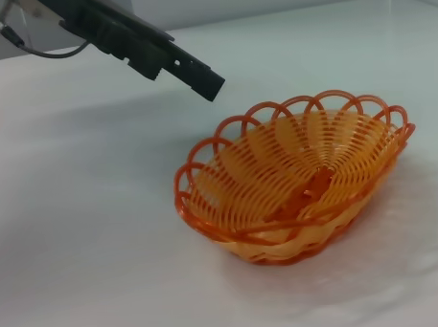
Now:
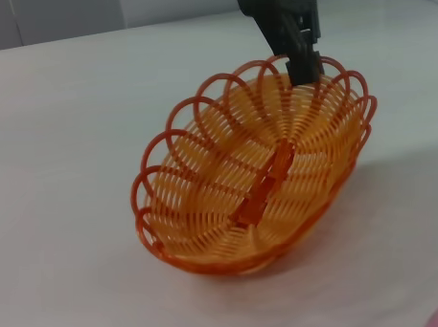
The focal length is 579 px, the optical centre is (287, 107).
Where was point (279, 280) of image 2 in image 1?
[310, 267]
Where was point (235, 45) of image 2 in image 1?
[249, 50]
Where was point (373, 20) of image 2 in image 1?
[383, 26]
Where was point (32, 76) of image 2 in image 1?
[52, 81]
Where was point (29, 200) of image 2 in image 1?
[61, 195]
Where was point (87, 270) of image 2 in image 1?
[124, 258]
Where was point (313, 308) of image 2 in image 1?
[345, 291]
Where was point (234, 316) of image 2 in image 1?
[269, 300]
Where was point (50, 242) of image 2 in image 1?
[85, 233]
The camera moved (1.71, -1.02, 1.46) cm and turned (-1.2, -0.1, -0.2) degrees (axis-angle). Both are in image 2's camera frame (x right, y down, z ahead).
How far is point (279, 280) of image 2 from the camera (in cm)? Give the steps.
Match in image 1: (310, 267)
Lens distortion: small
With the camera's turn undone = (310, 267) rotated by (1.2, 0.1, 0.2) degrees = (310, 254)
Parallax in x = 310 - 279 = 31 px
Pixels from centre = 310 - 287 = 23 px
Depth = (focal length × move right - pixels from centre × move ahead) / parallax = (579 × 1.71 - 23 × 1.46) / 31 = (990.09 - 33.58) / 31 = 956.51 / 31 = 30.9 cm
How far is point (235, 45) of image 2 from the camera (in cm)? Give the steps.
Match in image 1: (249, 50)
Lens distortion: small
With the camera's turn undone = (249, 50) rotated by (1.2, 0.1, 0.2) degrees = (250, 38)
Parallax in x = 250 - 235 = 15 px
Pixels from centre = 250 - 287 = -37 px
Depth = (focal length × move right - pixels from centre × move ahead) / parallax = (579 × 1.71 - (-37) × 1.46) / 15 = (990.09 - (-54.02)) / 15 = 1044.11 / 15 = 69.6 cm
